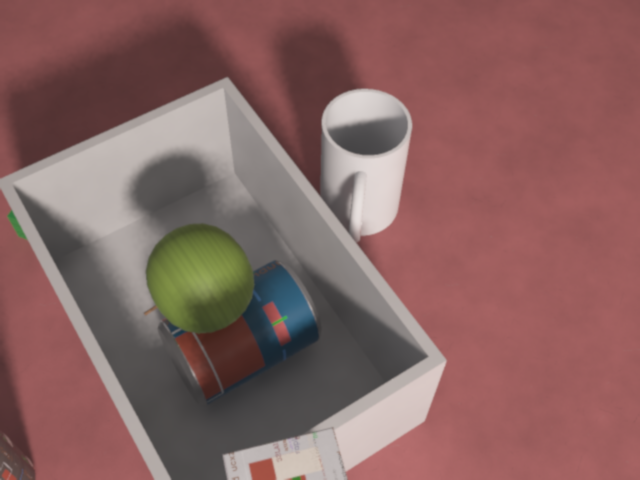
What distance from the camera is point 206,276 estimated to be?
54.1 centimetres

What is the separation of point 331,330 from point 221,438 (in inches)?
5.00

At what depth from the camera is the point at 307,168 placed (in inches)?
30.46

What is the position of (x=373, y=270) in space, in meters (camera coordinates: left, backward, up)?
(-0.038, -0.577, -0.022)

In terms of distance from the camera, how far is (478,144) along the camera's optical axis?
792mm

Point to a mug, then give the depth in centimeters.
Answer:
(375,175), 65.8 centimeters

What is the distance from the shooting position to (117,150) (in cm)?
65.2

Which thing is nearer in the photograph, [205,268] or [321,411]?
[205,268]

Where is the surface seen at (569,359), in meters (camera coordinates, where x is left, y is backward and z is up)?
(-0.207, -0.673, -0.099)

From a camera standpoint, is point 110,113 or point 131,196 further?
point 110,113

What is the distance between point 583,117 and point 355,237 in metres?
0.300

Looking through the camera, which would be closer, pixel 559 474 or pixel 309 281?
pixel 559 474

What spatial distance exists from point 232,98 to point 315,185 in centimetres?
13.8

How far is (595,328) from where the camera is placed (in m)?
0.688

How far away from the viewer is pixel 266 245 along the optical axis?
0.724 metres

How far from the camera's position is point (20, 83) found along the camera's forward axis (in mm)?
826

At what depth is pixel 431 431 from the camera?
639 millimetres

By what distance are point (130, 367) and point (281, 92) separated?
32.3 cm
